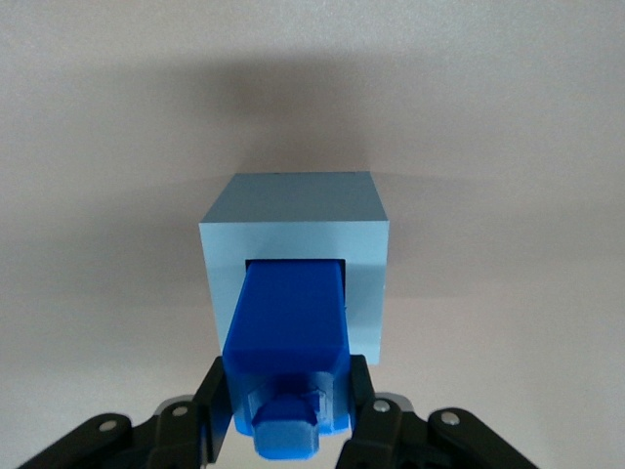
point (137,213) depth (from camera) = 26.2 cm
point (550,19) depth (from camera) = 20.8 cm
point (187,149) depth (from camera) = 24.3 cm
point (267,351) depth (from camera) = 13.6 cm
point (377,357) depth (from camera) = 21.3 cm
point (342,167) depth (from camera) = 24.6 cm
